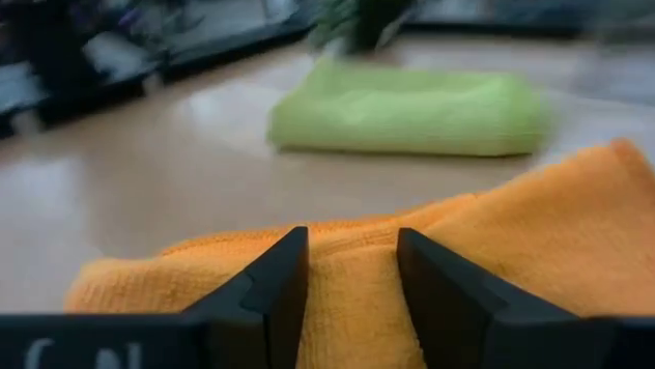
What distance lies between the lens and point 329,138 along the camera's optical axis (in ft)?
0.65

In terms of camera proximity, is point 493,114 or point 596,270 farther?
point 493,114

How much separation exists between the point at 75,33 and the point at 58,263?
24.4 centimetres

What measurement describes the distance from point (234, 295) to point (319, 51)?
397 millimetres

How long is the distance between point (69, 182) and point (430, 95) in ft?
0.74

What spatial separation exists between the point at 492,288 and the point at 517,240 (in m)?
0.05

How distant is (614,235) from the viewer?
106 millimetres

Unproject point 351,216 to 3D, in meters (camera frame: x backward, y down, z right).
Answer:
(-0.151, 0.014, 0.011)

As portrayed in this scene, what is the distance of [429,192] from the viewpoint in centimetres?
16.0

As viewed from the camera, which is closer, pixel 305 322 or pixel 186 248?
pixel 305 322

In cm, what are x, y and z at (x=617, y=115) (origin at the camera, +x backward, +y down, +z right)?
(-20.3, -4.2, 17.7)

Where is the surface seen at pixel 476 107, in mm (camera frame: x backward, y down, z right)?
(-180, -42, 80)

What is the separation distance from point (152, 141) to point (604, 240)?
0.853 feet

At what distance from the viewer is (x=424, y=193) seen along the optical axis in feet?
0.52

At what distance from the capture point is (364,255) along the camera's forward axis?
0.11 meters

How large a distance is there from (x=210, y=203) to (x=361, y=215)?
3.04 inches

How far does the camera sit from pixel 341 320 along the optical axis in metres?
0.10

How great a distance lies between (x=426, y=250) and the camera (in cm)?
8.6

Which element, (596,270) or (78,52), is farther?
(78,52)

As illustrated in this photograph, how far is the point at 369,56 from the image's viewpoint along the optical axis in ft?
1.24

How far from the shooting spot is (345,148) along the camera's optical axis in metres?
0.20

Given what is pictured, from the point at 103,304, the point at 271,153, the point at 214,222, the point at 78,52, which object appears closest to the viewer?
the point at 103,304

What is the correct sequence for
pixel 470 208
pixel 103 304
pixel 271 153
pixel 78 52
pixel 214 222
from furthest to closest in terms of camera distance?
pixel 78 52
pixel 271 153
pixel 214 222
pixel 470 208
pixel 103 304
